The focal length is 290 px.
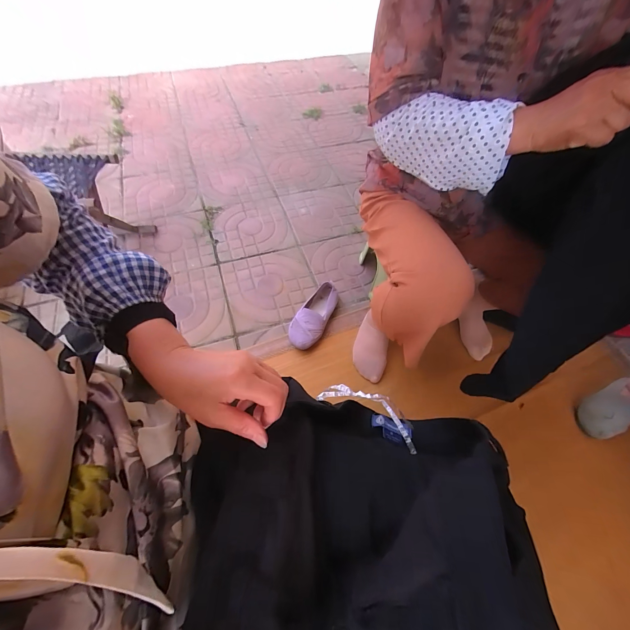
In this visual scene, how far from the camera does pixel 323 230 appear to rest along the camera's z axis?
114.7cm

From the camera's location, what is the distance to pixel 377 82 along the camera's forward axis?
48.8cm

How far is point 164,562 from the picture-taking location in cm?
24.4

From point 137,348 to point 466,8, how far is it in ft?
2.170

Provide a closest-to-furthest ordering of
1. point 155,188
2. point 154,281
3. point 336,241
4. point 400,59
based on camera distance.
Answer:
point 154,281 < point 400,59 < point 336,241 < point 155,188

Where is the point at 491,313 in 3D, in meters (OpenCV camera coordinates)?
(0.548, -0.004, 0.896)

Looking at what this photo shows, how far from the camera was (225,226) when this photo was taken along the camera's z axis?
1167mm

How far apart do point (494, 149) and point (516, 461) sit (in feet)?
2.510

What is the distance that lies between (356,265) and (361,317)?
223 millimetres

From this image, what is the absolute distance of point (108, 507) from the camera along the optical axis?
0.705ft

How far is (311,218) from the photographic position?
1.190m

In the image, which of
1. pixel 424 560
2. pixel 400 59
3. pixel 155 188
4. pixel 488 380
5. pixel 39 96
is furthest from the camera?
pixel 39 96

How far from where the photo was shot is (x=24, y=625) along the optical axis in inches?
5.29

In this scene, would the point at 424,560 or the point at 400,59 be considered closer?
the point at 424,560

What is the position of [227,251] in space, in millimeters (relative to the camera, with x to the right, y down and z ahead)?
(-325, -236, 1073)

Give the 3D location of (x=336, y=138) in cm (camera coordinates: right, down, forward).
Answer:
(12.0, -98.7, 161.1)

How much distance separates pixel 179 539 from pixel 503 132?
0.641m

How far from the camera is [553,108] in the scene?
39.6 centimetres

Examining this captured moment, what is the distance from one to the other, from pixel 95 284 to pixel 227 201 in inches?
41.99

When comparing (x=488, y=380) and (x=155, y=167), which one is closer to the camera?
(x=488, y=380)

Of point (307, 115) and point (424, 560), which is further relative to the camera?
point (307, 115)

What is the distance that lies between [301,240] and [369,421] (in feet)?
2.717

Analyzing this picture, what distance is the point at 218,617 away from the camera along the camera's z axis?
0.738ft
